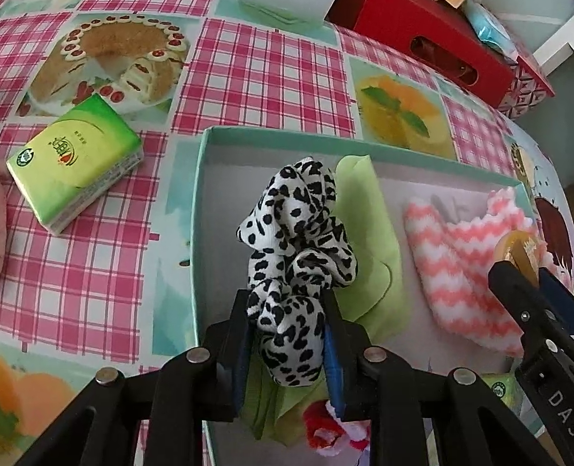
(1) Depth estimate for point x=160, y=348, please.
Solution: 12.0 centimeters
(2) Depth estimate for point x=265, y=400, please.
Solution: 11.9 centimeters
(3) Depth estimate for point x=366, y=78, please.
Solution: 22.9 centimeters
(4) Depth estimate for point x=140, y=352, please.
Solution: 11.6 centimeters
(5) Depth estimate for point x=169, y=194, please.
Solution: 14.5 centimeters
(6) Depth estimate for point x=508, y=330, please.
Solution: 14.6 centimeters
